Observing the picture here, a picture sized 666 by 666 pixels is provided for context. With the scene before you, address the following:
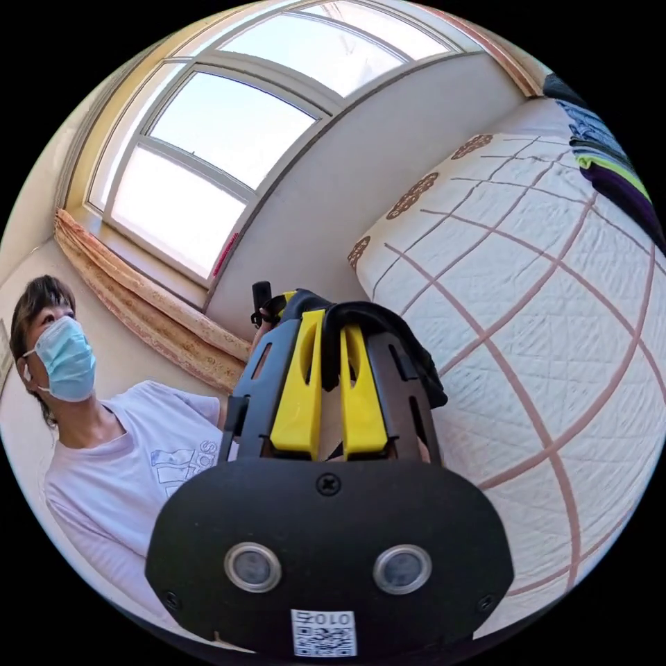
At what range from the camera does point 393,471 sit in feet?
0.153
